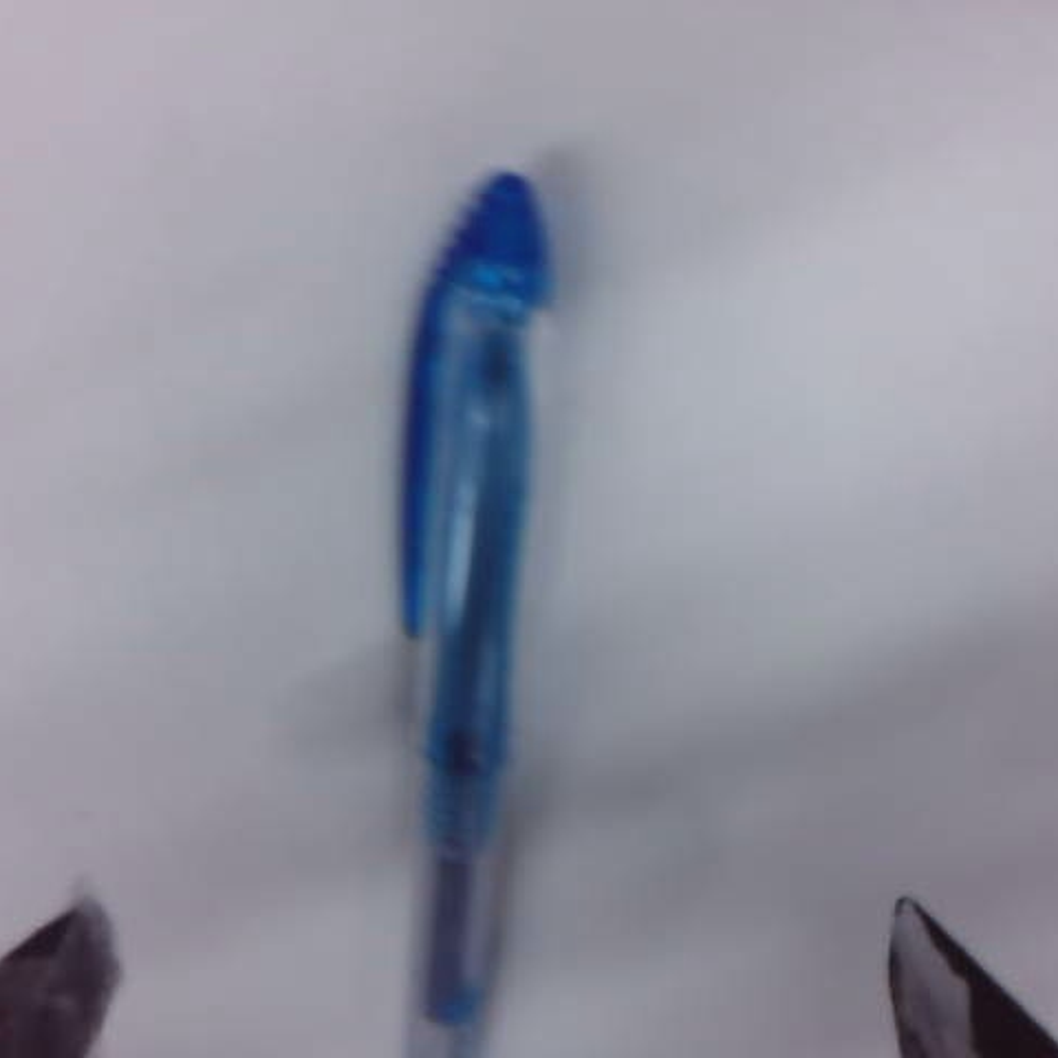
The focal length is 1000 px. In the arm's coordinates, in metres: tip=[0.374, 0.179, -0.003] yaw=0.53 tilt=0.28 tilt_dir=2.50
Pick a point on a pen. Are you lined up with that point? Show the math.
Pen: at (468, 406)
Spot straight below the gripper: (560, 720)
Error right in the image ≈ -0.011 m
Error up in the image ≈ 0.043 m
Image right, in the arm's axes = (cos(yaw), sin(yaw)) = (cos(0.53), sin(0.53)) = (0.863, 0.506)
Image up, in the arm's axes = (-sin(yaw), cos(yaw)) = (-0.506, 0.863)
Move = error right × image right + error up × image up = -0.011 × (0.863, 0.506) + 0.043 × (-0.506, 0.863) = (-0.031, 0.032) m
Target = tip + move = (0.374, 0.179) + (-0.031, 0.032) = (0.343, 0.211) m
Distance to move = √((-0.031)² + 0.032²) = 0.045 m
Lined up (within 0.02 m)? 0.045 ≥ 0.02, so no
